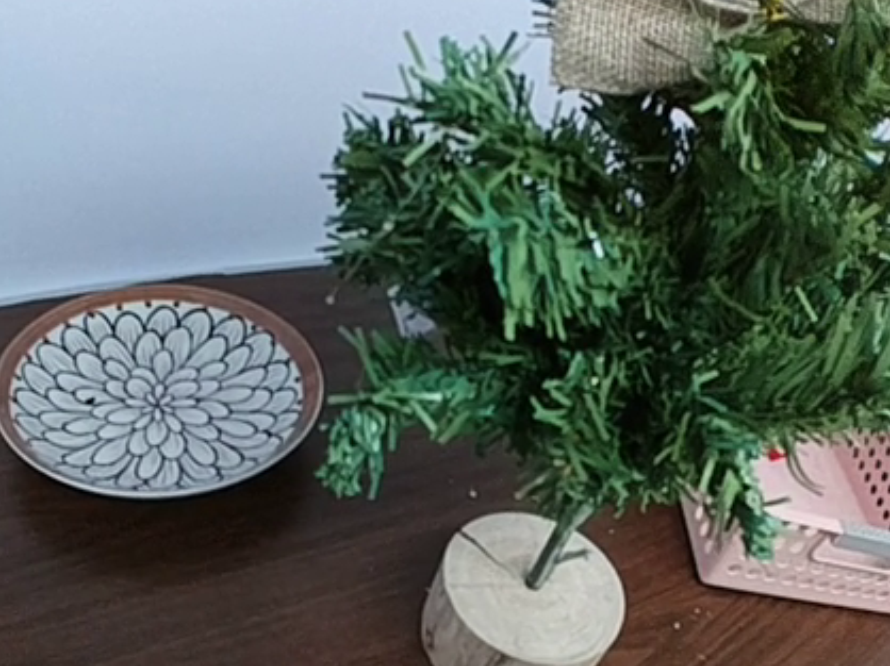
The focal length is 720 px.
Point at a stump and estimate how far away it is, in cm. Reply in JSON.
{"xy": [514, 645], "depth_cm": 31.0}
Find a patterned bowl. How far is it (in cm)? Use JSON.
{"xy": [145, 390], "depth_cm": 43.7}
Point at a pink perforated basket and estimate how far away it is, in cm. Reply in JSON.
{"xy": [869, 539], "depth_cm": 37.8}
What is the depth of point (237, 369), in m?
0.468
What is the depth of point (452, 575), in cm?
33.4
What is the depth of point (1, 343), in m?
0.450
